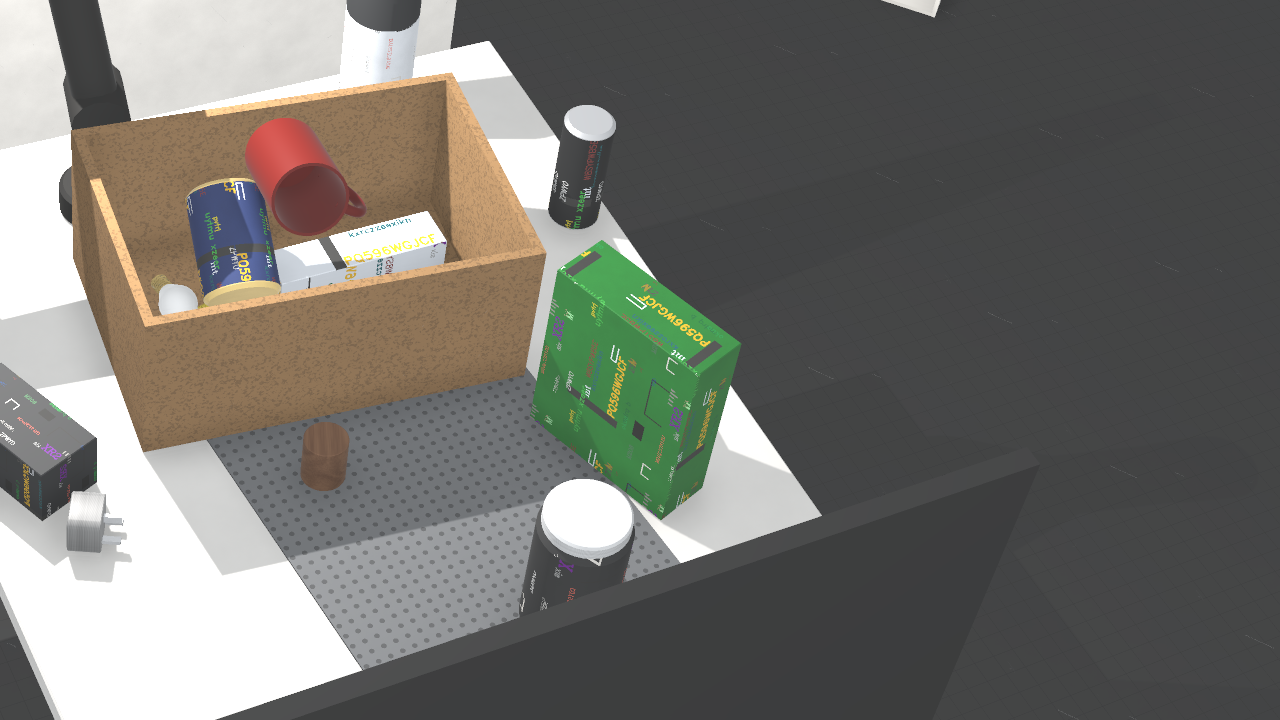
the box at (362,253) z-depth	2.45 metres
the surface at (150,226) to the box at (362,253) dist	0.21 metres
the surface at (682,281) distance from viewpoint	3.70 metres
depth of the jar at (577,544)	2.11 metres
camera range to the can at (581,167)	2.52 metres
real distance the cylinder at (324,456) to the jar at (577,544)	0.29 metres
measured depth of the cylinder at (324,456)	2.26 metres
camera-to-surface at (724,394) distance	2.27 metres
